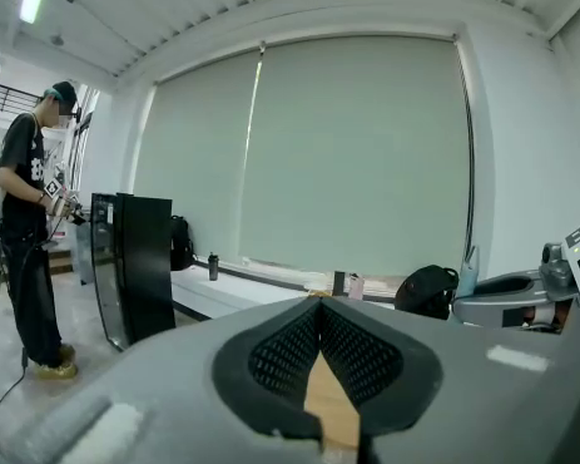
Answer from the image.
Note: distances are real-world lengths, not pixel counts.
Question: From the point at [390, 241], how far is the point at [188, 178]? A rough figure will do. Tell me briefly.
Answer: Somewhere around 185 cm.

Question: What's the camera's distance to the point at [437, 57]? A rough figure will do. Tell me briefly.
Answer: Roughly 81 cm from the viewpoint.

Question: Determine whether the point at [378, 97] is located at a distance greater than 50 cm from the camera.
Answer: yes

Question: Could you estimate how far the point at [292, 252] is from the camera? A rough figure will do. Tell me briefly.
Answer: About 140 cm.

